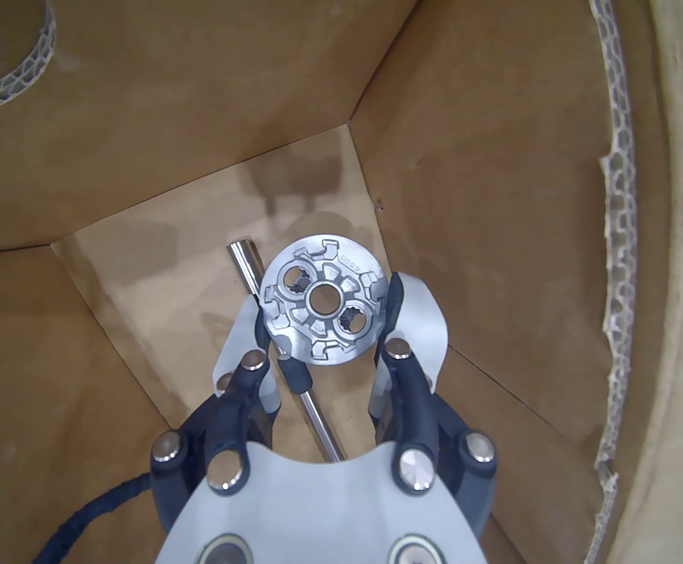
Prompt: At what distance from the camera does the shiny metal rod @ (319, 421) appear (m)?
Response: I'd estimate 0.217 m.

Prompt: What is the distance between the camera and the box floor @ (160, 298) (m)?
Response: Its depth is about 0.184 m.

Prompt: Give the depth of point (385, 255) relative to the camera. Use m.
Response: That's 0.204 m.

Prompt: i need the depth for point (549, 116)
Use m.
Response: 0.055 m, roughly.

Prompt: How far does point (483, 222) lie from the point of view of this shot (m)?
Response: 0.089 m or so.

